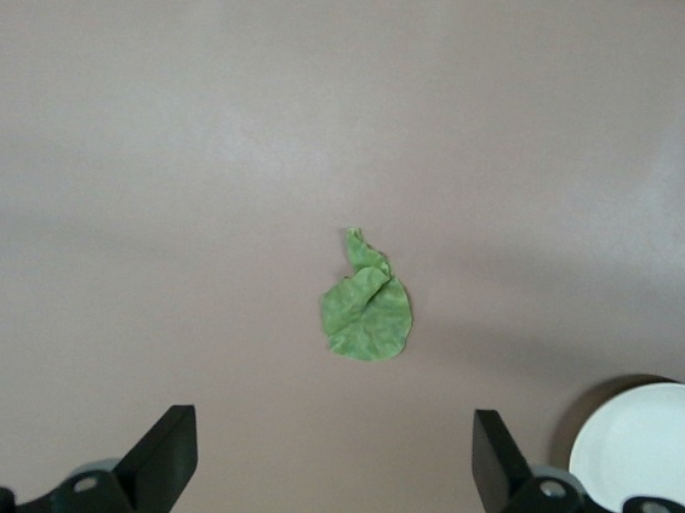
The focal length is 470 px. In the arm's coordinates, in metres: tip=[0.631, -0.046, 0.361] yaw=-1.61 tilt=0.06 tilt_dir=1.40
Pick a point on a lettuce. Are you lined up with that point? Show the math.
Lettuce: pixel (366, 306)
Spot straight below the gripper: (375, 287)
Offset right in the picture ≈ -0.011 m
Offset up in the picture ≈ -0.023 m
Picture right, in the arm's axes = (cos(yaw), sin(yaw)) = (cos(-1.61), sin(-1.61)) = (-0.039, -0.999)
Picture up, in the arm's axes = (-sin(yaw), cos(yaw)) = (0.999, -0.039)
Move = offset right × picture right + offset up × picture up = -0.011 × (-0.039, -0.999) + (-0.023) × (0.999, -0.039) = (-0.023, 0.012) m
New position = tip + move = (0.631, -0.046) + (-0.023, 0.012) = (0.608, -0.034) m
Length of the move = √((-0.023)² + 0.012²) = 0.026 m
Lined up (within 0.02 m)? 0.026 ≥ 0.02, so no
